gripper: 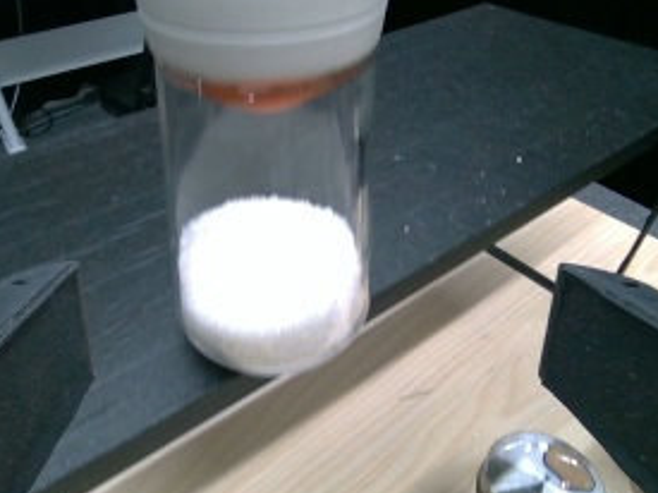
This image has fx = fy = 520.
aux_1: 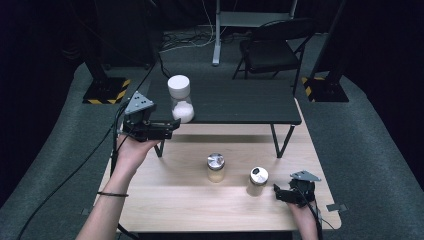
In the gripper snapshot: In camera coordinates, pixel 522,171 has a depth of 11 inches.
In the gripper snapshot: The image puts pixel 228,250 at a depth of 5 inches.
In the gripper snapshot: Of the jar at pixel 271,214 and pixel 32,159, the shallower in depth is the jar at pixel 271,214.
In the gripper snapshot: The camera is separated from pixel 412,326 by 19 inches.
